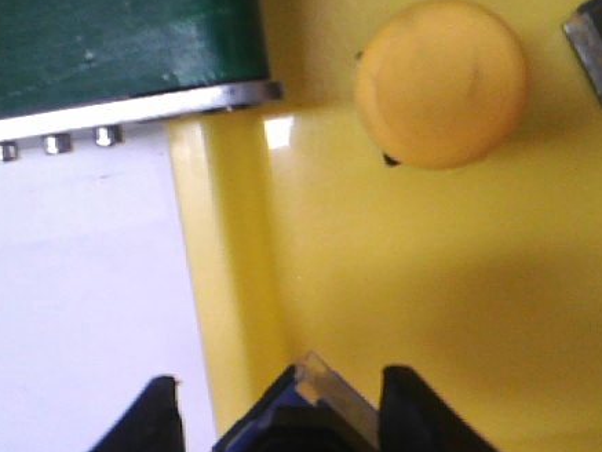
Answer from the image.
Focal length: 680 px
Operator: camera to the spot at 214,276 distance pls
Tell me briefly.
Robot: In camera coordinates, the spot at 214,276 has a depth of 212 mm.
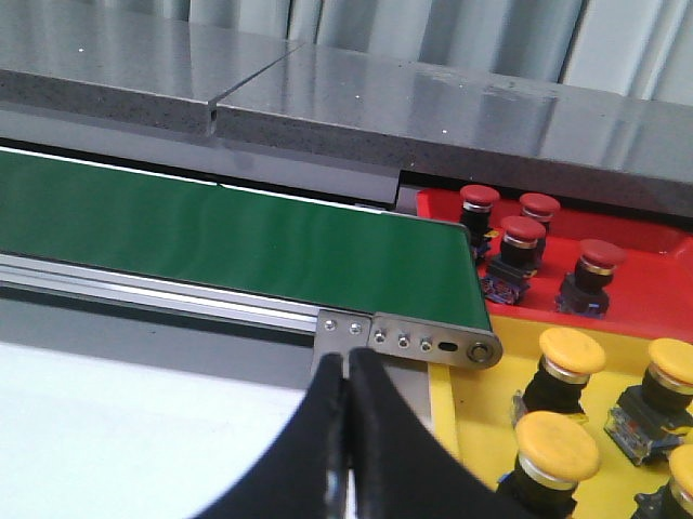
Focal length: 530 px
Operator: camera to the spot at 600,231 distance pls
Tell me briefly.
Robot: In camera coordinates, the spot at 600,231 has a depth of 625 mm.
